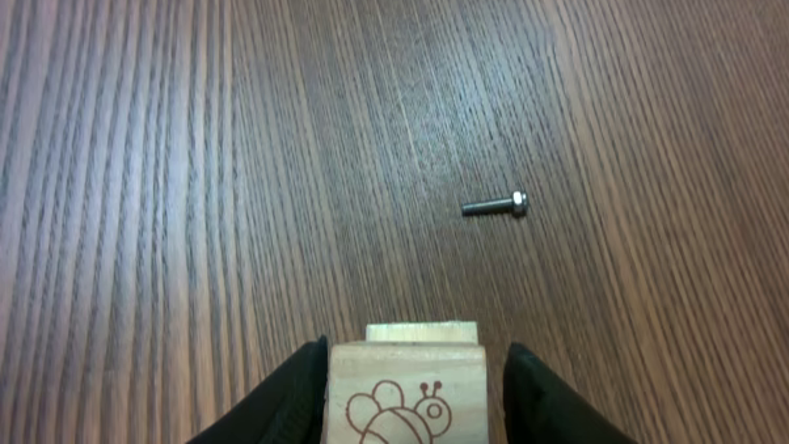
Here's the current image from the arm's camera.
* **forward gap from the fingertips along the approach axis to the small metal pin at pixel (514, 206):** 0.06 m
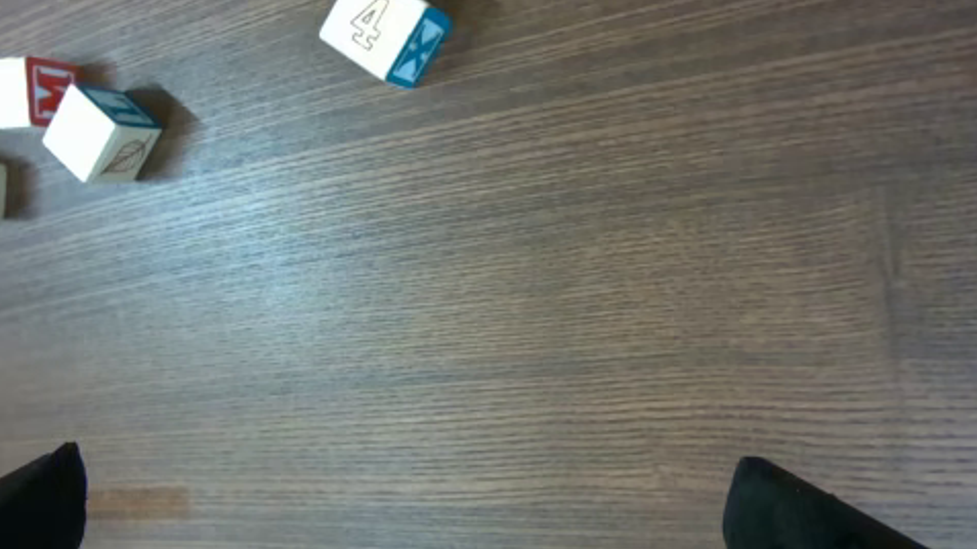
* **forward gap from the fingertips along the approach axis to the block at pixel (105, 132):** 0.19 m
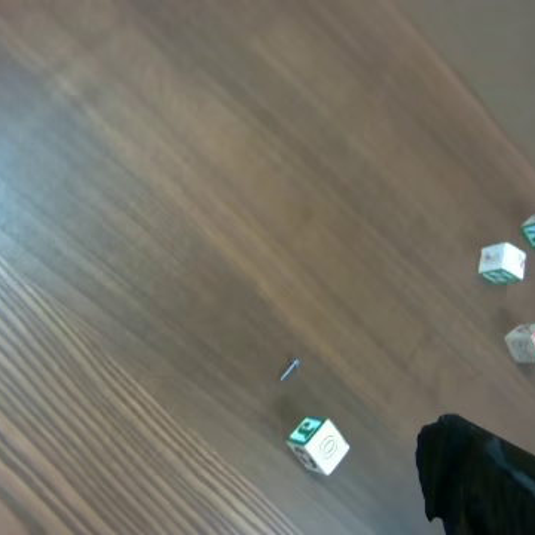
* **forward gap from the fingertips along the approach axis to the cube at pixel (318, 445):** 0.20 m
